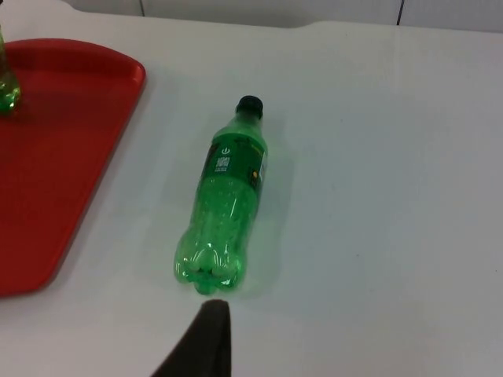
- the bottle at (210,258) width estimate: 6.1 cm
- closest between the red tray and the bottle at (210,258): the bottle
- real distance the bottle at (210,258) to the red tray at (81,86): 35.7 cm
